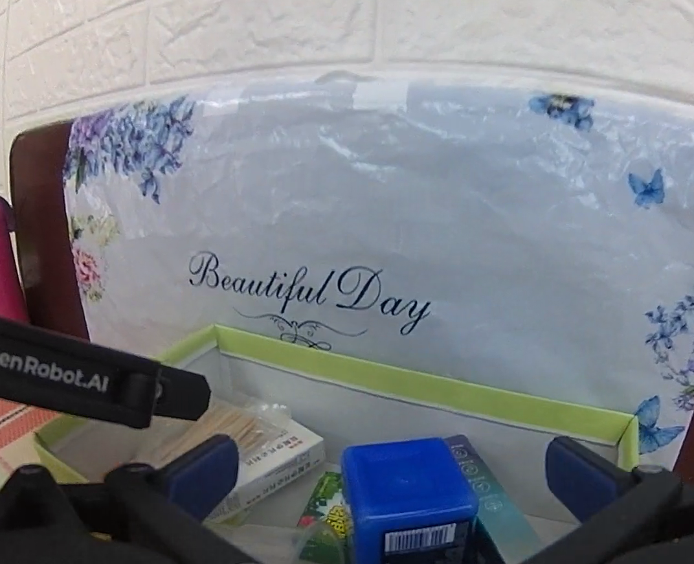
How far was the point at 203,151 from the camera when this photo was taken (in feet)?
0.974

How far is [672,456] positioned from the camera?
21.1 centimetres

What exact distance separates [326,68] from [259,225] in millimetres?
104

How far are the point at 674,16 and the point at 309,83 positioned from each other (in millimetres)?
207

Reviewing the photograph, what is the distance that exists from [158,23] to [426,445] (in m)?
0.354

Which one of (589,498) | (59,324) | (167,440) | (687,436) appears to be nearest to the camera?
(589,498)

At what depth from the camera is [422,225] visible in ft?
0.807

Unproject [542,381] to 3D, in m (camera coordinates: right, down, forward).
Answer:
(0.103, 0.052, 0.237)

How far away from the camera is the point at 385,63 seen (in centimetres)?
25.6

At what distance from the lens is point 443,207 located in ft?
0.784

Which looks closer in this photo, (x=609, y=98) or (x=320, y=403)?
(x=609, y=98)

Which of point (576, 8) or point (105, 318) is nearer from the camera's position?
point (576, 8)

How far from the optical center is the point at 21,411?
0.368 metres

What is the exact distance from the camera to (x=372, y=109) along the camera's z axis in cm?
24.2

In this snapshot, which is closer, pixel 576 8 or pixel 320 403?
pixel 576 8

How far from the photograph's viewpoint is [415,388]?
26.7cm

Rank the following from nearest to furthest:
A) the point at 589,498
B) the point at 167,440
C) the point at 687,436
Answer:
the point at 589,498 < the point at 687,436 < the point at 167,440

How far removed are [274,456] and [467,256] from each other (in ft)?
0.524

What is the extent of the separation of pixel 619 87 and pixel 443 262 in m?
0.133

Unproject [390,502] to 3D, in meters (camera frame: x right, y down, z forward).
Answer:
(0.017, 0.092, 0.186)

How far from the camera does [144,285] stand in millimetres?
355

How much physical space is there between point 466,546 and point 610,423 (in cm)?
10.2

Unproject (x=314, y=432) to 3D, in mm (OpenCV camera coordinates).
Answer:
(-23, 100, 310)
